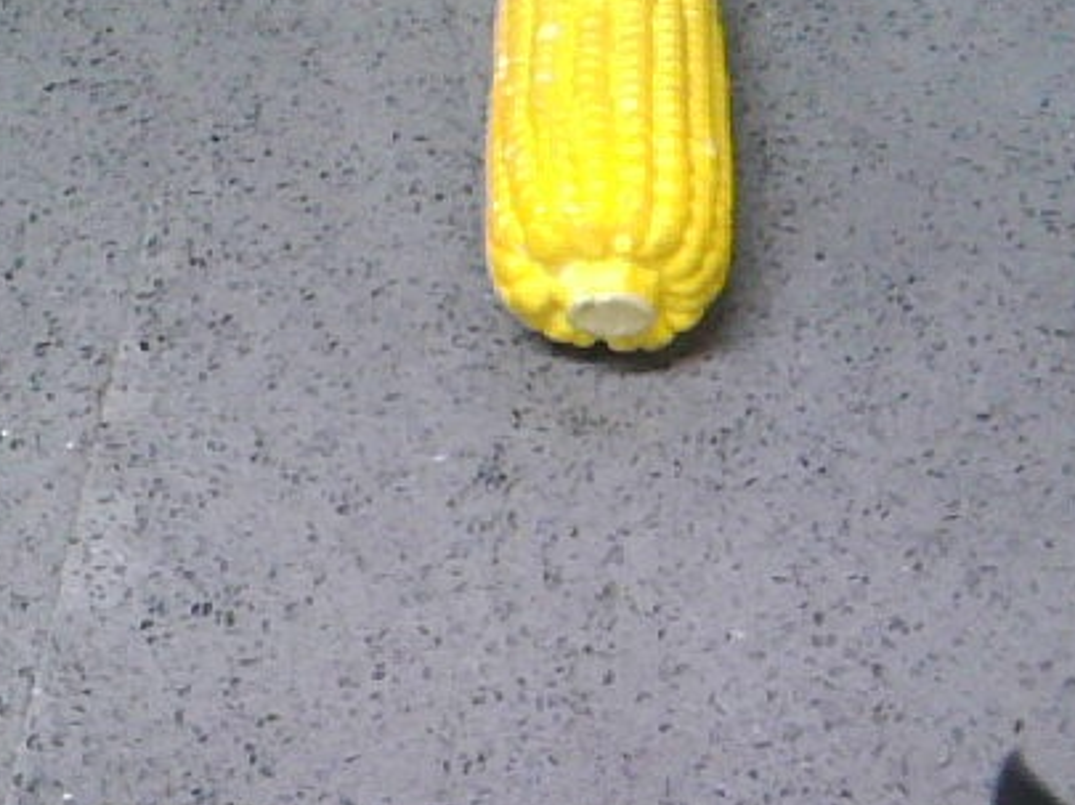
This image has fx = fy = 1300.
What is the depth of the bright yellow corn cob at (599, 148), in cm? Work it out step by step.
Actual span ≈ 4.9 cm
Opposite edges: (489, 148), (731, 148)
Span in pixels = 731 − 489 = 242 px
Depth = focal length × actual span ÷ span in pixels = 1300 × 4.9 ÷ 242 = 26.3 cm
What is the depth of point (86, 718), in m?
0.250
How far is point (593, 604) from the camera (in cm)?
26.1
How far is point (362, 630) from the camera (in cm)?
25.8
